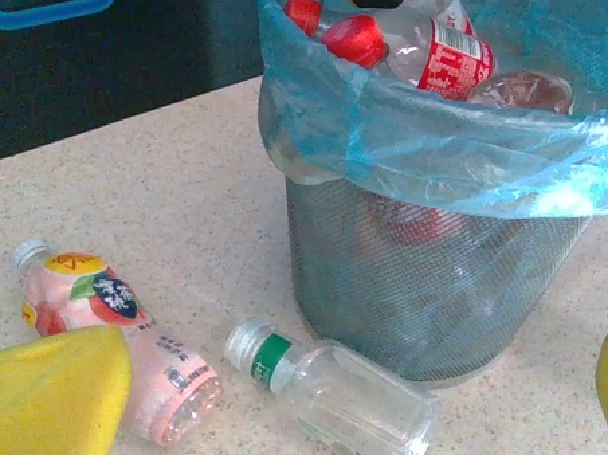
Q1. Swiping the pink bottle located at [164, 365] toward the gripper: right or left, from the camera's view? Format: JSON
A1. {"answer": "right"}

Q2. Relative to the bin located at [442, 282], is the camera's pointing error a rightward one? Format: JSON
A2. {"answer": "no"}

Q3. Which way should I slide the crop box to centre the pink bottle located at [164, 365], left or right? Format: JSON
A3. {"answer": "left"}

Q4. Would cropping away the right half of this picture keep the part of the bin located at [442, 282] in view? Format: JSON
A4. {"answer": "no"}

